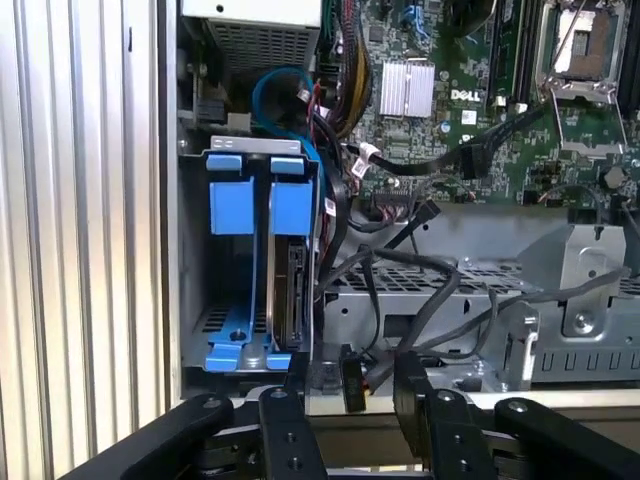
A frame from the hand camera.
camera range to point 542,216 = 14.9 in.
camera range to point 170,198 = 7.2 in.
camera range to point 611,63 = 13.6 in.
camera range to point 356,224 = 13.4 in.
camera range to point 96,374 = 14.0 in.
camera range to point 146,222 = 13.5 in.
